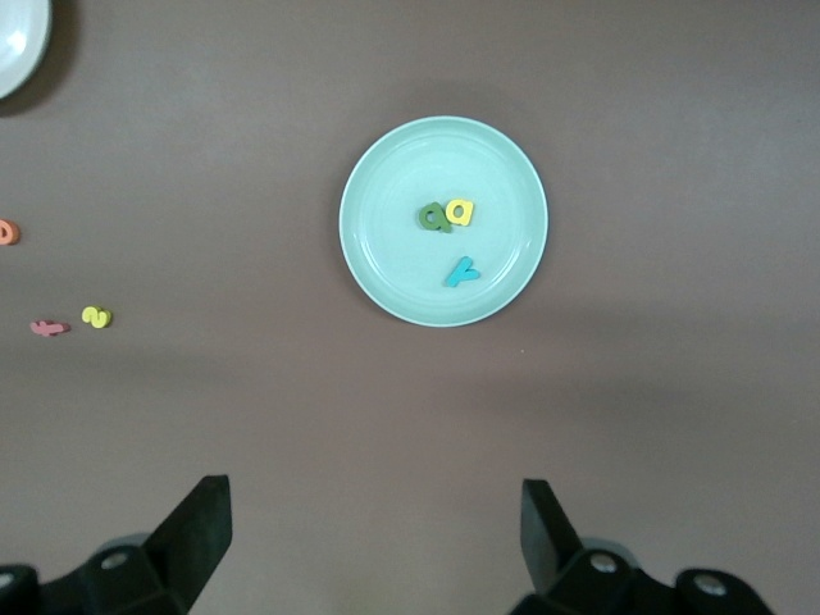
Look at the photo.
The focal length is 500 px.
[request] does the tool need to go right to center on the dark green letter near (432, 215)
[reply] yes
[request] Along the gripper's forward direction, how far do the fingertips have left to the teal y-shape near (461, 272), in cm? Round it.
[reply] Still 34 centimeters.
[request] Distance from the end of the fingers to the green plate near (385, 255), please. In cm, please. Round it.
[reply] 35 centimeters from the fingertips.
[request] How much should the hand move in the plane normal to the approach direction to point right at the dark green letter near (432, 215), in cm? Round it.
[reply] Move the gripper 3 centimeters to the right and 11 centimeters up.
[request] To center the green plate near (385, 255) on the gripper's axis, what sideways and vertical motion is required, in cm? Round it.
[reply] The alignment correction needed for the green plate near (385, 255) in the tool frame is 1 centimeter to the left and 7 centimeters up.
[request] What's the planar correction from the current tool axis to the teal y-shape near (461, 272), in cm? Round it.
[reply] The in-plane displacement from the gripper axis to the teal y-shape near (461, 272) amounts to 6 centimeters to the right and 6 centimeters up.
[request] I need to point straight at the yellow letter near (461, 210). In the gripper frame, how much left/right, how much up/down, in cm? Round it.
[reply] To center the yellow letter near (461, 210) on the tool axis, the gripper moves 6 centimeters to the right and 12 centimeters up.
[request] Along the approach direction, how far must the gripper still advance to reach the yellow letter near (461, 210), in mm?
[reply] 334 millimeters along the approach axis.
